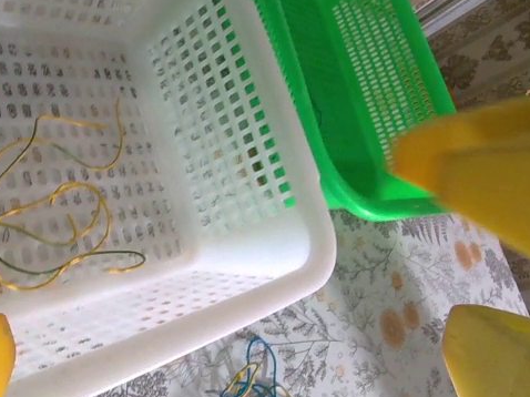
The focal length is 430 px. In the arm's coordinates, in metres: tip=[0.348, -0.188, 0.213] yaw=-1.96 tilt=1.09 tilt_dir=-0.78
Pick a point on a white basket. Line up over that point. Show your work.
White basket: at (7, 17)
Where the gripper would land: (83, 365)
Gap right in the picture ≈ -0.059 m
Gap up in the picture ≈ 0.222 m
Picture right, in the arm's axes = (cos(yaw), sin(yaw)) = (cos(-1.96), sin(-1.96)) = (-0.379, -0.925)
Picture up, in the arm's axes = (-sin(yaw), cos(yaw)) = (0.925, -0.379)
Move = gap right * picture right + gap up * picture up = -0.059 * (-0.379, -0.925) + 0.222 * (0.925, -0.379) = (0.228, -0.030) m
Target = tip + move = (0.348, -0.188) + (0.228, -0.030) = (0.576, -0.218) m
Distance to move = sqrt(0.228^2 + (-0.030)^2) = 0.230 m
Lined up before the move (within 0.02 m)? 0.230 >= 0.02, so no
